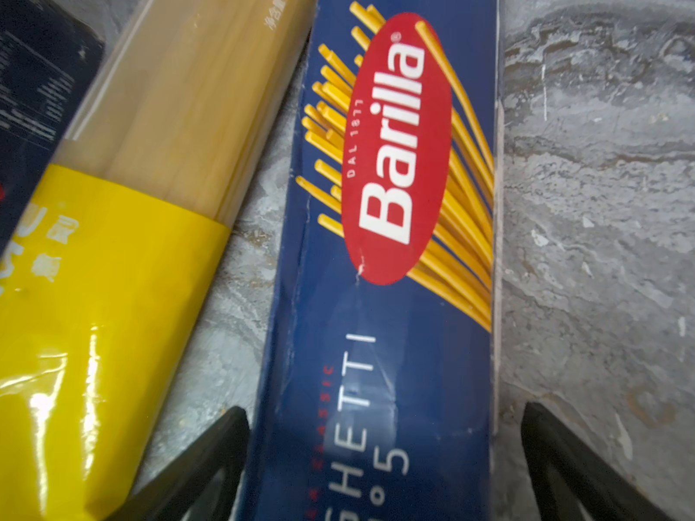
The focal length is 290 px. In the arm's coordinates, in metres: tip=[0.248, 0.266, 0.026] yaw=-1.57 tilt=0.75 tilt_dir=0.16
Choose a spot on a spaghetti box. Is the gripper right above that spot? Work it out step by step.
Spaghetti box: pixel (371, 438)
Where the gripper would land: (377, 421)
Error right in the picture ≈ 0.002 m
Error up in the picture ≈ 0.002 m
Picture right, in the arm's axes = (cos(yaw), sin(yaw)) = (cos(-1.57), sin(-1.57)) = (0.001, -1.000)
Picture up, in the arm's axes = (-sin(yaw), cos(yaw)) = (1.000, 0.001)
Move = error right × picture right + error up × picture up = 0.002 × (0.001, -1.000) + 0.002 × (1.000, 0.001) = (0.002, -0.002) m
Target = tip + move = (0.248, 0.266) + (0.002, -0.002) = (0.250, 0.264) m
Length of the move = √(0.002² + (-0.002)²) = 0.003 m
Lined up (within 0.02 m)? 0.003 < 0.02, so yes
